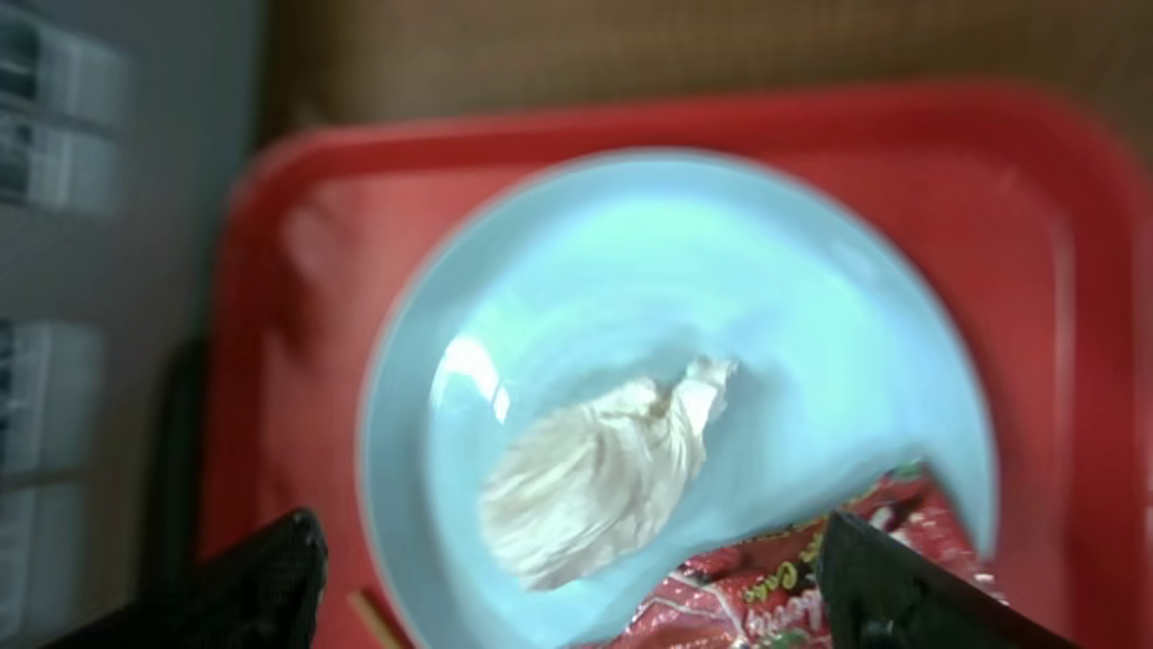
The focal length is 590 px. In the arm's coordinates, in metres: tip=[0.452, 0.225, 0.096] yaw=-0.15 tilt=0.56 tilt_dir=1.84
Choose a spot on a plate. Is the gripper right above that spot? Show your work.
Plate: pixel (662, 255)
Where the gripper would land: (642, 459)
Error right in the image ≈ 0.006 m
Error up in the image ≈ 0.063 m
Image right, in the arm's axes = (cos(yaw), sin(yaw)) = (cos(-0.15), sin(-0.15)) = (0.989, -0.149)
Image up, in the arm's axes = (-sin(yaw), cos(yaw)) = (0.149, 0.989)
Move = error right · image right + error up · image up = 0.006 · (0.989, -0.149) + 0.063 · (0.149, 0.989) = (0.015, 0.061) m
Target = tip + move = (0.452, 0.225) + (0.015, 0.061) = (0.467, 0.286) m
Distance to move = √(0.015² + 0.061²) = 0.063 m
Lined up (within 0.02 m)? 0.063 ≥ 0.02, so no
